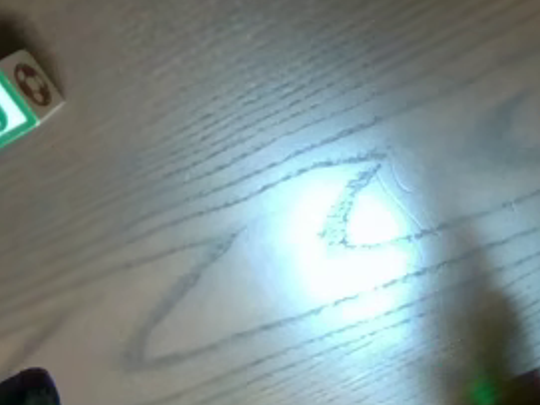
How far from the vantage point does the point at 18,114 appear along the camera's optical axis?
294mm

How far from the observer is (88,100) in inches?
12.60

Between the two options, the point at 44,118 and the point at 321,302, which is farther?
the point at 321,302

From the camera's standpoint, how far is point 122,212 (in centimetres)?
34.5

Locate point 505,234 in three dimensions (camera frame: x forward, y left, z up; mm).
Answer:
(330, -125, -17)

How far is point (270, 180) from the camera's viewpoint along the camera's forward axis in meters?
0.33

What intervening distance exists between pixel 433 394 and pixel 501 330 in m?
0.06

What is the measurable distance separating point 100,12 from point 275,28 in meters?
0.08

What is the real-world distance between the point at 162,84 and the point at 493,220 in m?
0.18

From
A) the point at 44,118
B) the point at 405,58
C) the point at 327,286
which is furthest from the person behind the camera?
the point at 327,286

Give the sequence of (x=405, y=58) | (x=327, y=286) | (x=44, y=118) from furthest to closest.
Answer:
(x=327, y=286)
(x=44, y=118)
(x=405, y=58)

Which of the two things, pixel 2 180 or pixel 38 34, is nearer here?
pixel 38 34

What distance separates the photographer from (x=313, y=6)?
28.9cm

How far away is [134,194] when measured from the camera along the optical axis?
0.34m

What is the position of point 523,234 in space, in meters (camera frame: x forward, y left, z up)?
(0.329, -0.135, -0.017)

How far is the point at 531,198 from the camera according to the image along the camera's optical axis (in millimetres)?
319

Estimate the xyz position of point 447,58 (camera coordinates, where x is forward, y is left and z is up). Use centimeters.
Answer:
(29.3, -8.3, 6.7)

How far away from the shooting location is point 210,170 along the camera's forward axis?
1.082 feet

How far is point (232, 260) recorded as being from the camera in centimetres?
35.2

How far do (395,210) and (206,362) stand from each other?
0.14 meters

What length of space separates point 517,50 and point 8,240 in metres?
0.27

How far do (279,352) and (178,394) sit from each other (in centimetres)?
6.8

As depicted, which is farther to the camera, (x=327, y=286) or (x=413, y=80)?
(x=327, y=286)
